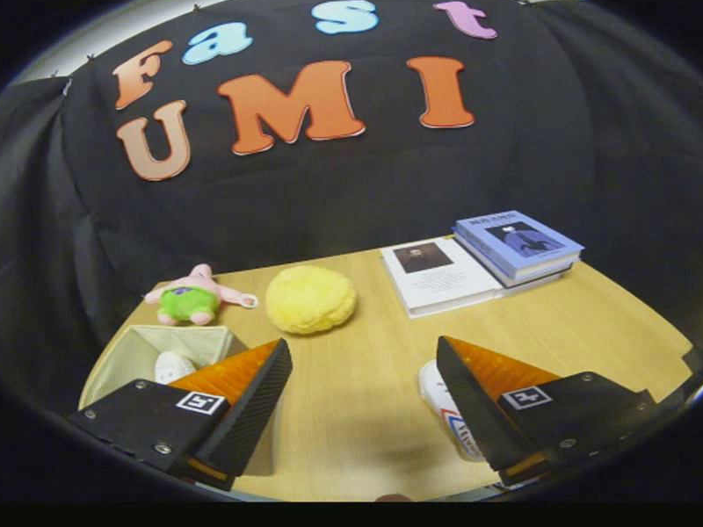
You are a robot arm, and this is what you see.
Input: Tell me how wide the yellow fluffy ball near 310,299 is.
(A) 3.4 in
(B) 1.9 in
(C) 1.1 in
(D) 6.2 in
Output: D
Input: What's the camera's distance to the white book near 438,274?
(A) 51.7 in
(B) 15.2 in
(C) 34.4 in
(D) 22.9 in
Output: D
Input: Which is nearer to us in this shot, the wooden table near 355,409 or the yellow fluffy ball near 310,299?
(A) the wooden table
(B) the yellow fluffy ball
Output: A
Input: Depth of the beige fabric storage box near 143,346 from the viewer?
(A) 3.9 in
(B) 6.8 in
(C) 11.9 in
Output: C
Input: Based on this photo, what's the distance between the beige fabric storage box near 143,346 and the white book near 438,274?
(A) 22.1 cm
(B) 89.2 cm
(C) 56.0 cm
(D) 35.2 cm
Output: C
